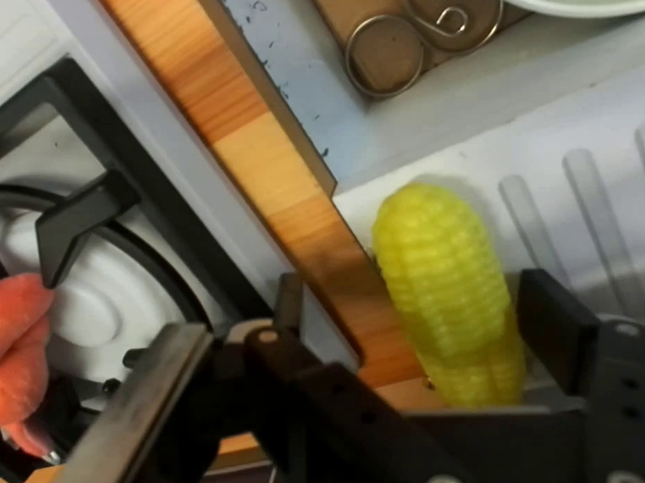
| farthest of the spot at pixel (362, 116) and the spot at pixel (560, 229) | the spot at pixel (362, 116) |
| farthest of the spot at pixel (345, 429) and the yellow corn toy near (447, 283) | the yellow corn toy near (447, 283) |
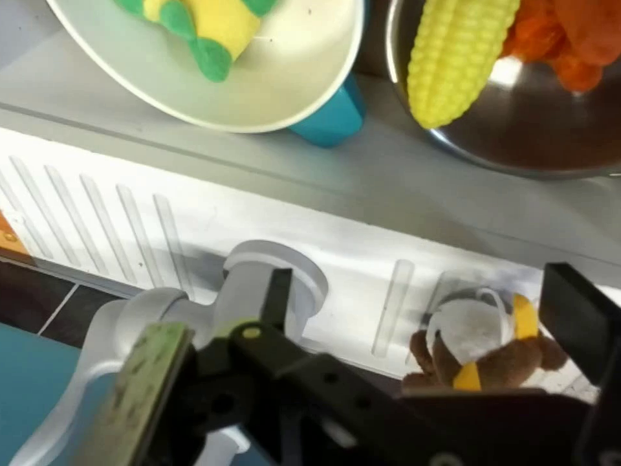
| farthest of the yellow-green plush toy near (222, 26) and the orange-red plush toy near (599, 32) | the yellow-green plush toy |
| farthest of the brown plush toy near (508, 362) and the steel pot near (576, 146) | the steel pot |
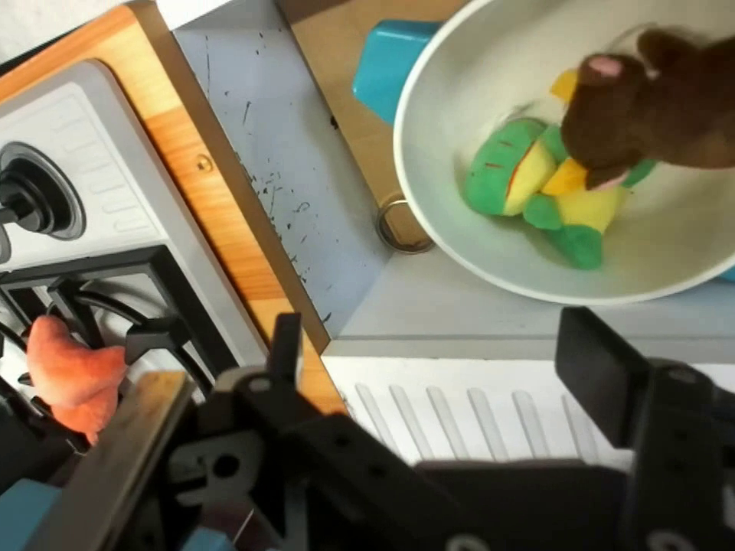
| farthest of the basin near (279, 164) and the brown toy near (681, 100) | the basin |
| farthest of the spot at pixel (344, 92) and the green-and-yellow toy near (520, 172) | the spot at pixel (344, 92) |
